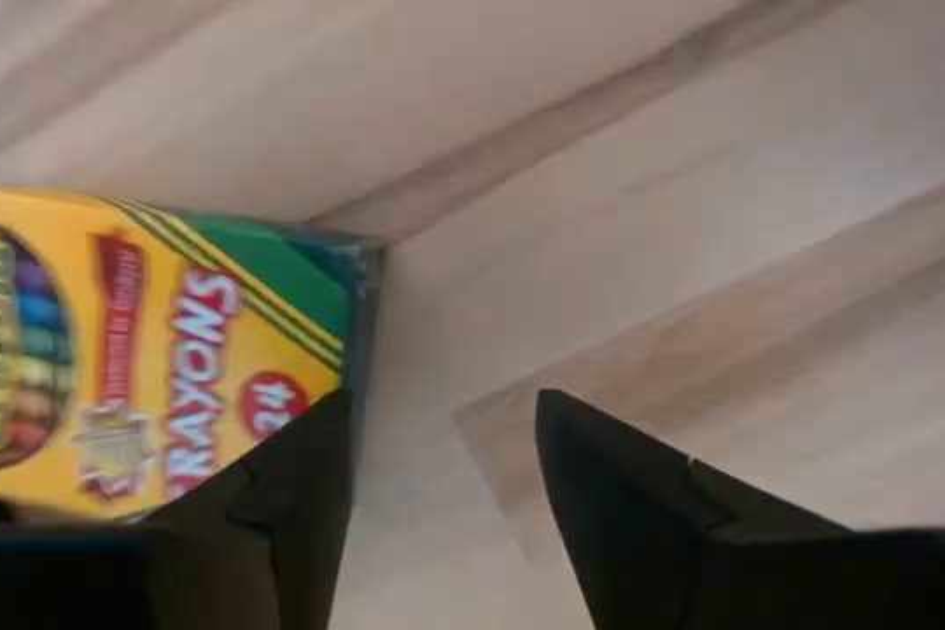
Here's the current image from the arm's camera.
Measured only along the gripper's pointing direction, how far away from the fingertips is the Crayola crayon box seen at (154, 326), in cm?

1.7

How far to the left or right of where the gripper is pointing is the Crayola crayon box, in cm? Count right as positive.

-6.2

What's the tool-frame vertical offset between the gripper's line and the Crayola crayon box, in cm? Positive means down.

-1.3

